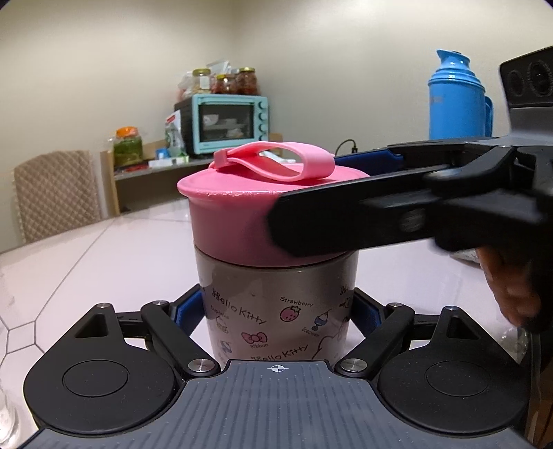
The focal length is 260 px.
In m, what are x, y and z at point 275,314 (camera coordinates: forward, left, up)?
(0.094, 0.001, -0.032)

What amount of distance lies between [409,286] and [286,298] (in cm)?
22.7

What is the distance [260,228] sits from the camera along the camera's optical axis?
0.082 meters

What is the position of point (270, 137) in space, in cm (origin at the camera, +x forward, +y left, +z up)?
(136.4, 4.1, 50.2)

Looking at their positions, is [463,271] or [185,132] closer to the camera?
[463,271]

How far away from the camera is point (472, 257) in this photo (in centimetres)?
29.6

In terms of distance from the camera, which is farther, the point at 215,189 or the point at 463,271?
the point at 463,271

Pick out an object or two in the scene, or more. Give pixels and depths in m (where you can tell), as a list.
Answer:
- chair (55,193)
- wide pink cap (235,221): 0.084 m
- teal oven (228,123): 1.218 m
- grey Hello Kitty bottle (277,311): 0.094 m
- blue thermos (456,97): 0.333 m

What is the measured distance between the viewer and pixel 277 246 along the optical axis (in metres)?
0.084

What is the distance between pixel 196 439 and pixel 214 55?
168.4 cm

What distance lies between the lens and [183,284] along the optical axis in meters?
0.275

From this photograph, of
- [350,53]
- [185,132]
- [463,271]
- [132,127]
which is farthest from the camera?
[185,132]

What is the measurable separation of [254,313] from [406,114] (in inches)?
39.24

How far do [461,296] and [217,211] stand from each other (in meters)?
0.285

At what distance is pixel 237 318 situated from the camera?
0.099 metres

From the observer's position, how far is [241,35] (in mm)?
1292

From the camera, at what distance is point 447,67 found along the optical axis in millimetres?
335

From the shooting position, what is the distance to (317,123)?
1.126m
